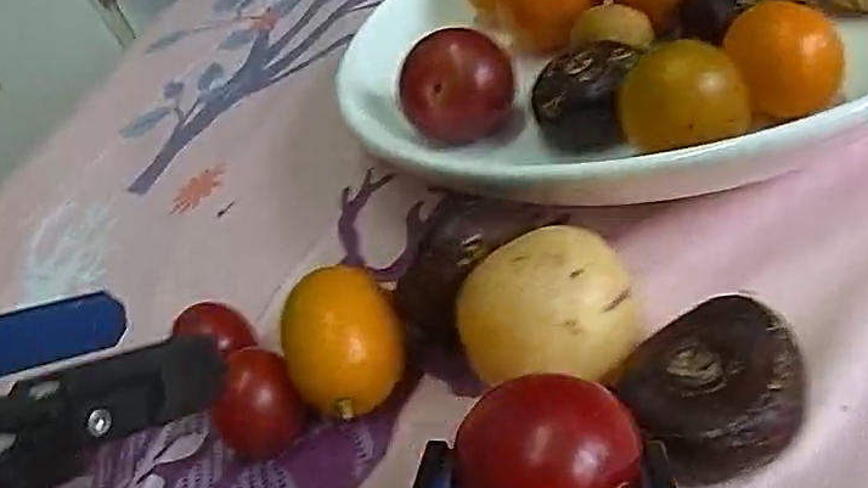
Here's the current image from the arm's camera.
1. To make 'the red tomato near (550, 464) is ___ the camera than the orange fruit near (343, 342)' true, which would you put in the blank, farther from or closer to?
Closer to.
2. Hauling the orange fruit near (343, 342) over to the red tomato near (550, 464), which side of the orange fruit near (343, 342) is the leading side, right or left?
Right.
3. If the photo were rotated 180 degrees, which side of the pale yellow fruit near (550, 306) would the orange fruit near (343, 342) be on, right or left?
Right.
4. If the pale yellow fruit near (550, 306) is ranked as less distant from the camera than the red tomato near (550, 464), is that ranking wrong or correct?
Wrong.
